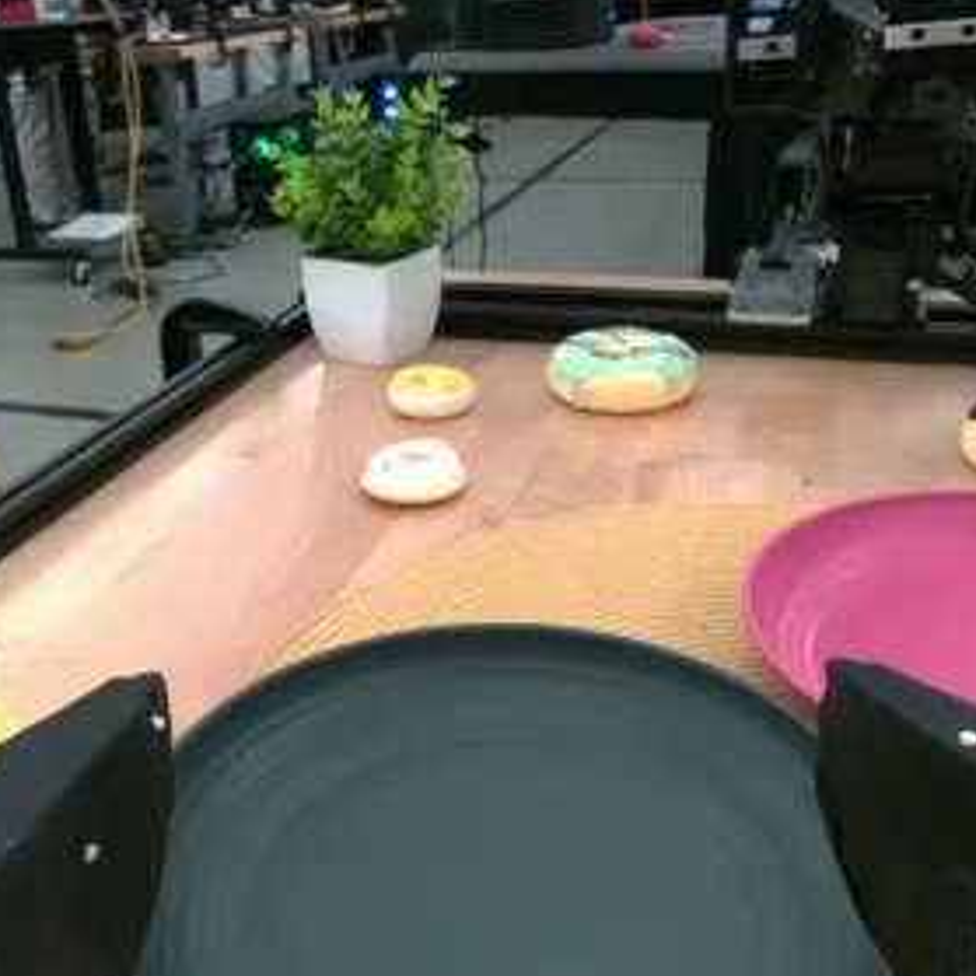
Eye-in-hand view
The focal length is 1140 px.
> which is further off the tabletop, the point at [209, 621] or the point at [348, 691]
point at [348, 691]
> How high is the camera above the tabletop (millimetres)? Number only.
232
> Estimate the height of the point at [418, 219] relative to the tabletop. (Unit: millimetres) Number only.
92
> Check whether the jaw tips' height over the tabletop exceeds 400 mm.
No
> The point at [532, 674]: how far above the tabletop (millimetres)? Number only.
21
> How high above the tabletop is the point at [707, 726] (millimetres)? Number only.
20
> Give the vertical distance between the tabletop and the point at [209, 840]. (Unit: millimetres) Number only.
20
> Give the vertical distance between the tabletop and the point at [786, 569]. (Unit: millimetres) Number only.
20
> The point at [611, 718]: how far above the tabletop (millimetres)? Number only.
17
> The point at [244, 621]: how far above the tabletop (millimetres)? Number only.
0
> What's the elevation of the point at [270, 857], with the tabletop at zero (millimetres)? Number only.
16
